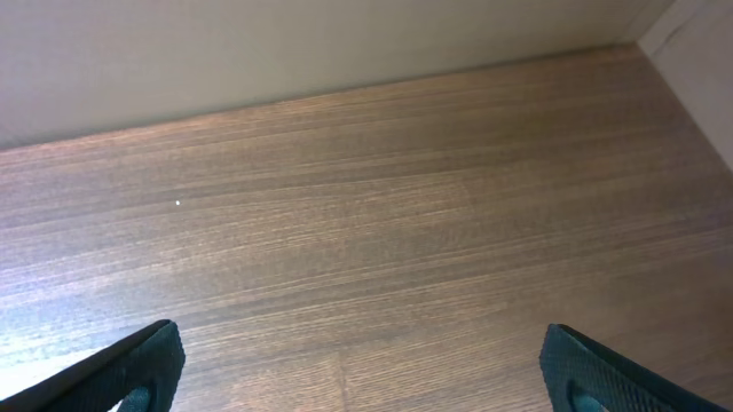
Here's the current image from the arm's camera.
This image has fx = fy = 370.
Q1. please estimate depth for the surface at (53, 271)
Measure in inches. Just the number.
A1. 13.7

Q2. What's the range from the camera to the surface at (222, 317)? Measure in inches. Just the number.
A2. 13.3

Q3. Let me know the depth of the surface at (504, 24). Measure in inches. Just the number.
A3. 16.8

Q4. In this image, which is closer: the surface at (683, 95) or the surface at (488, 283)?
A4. surface at (488, 283)

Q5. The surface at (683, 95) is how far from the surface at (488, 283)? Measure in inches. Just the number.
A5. 14.5

